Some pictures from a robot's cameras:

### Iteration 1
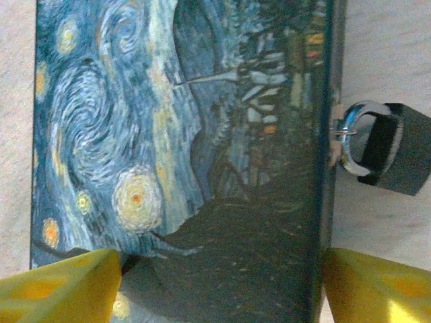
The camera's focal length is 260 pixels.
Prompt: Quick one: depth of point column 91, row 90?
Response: roughly 10.1 cm

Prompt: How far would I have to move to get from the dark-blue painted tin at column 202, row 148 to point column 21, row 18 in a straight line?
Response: roughly 31.2 cm


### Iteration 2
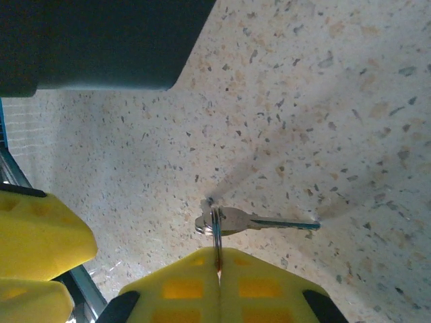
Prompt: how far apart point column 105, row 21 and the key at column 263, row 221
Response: roughly 9.0 cm

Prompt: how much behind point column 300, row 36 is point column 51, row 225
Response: roughly 2.9 cm

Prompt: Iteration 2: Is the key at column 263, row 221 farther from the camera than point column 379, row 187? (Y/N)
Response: Y

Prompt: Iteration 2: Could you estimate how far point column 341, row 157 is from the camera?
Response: roughly 8.2 cm


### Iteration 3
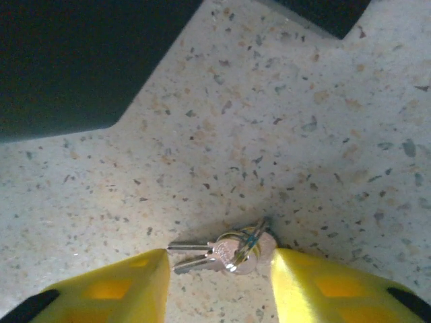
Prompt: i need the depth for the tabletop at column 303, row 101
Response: roughly 7.9 cm

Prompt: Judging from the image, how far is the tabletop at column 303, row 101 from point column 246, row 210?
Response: roughly 4.1 cm

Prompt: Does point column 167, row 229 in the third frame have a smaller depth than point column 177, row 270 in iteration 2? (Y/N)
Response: N

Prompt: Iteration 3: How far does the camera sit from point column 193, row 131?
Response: roughly 9.4 cm

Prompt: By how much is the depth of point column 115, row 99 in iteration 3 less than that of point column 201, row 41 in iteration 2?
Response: 2.2 cm

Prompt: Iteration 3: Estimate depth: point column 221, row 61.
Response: roughly 8.5 cm

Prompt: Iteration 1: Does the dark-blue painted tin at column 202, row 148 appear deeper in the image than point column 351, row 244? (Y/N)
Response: N

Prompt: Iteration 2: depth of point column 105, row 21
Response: roughly 8.2 cm

